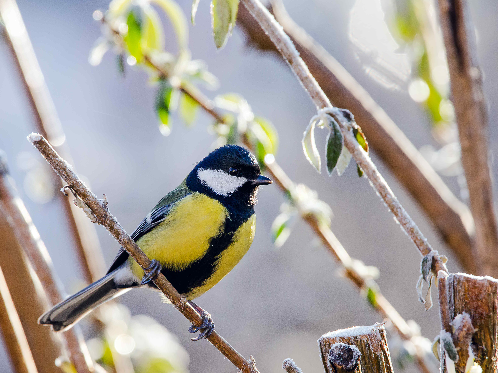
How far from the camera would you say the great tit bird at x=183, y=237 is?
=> approx. 28.4 cm
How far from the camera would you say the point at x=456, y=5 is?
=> approx. 30.4 cm
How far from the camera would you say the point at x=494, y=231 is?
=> approx. 31.0 cm
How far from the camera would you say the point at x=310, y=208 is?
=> approx. 31.4 cm
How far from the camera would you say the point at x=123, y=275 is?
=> approx. 32.2 cm
